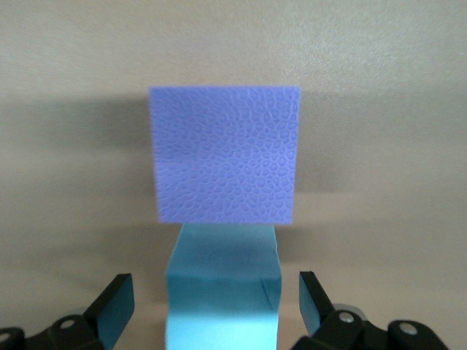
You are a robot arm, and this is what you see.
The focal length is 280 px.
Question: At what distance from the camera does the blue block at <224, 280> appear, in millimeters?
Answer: Close to 121 mm.

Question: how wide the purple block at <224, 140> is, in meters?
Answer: I'd estimate 0.058 m.

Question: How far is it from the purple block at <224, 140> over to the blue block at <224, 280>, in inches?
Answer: Just about 2.3 in.

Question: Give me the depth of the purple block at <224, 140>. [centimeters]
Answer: Maybe 11.4 cm.

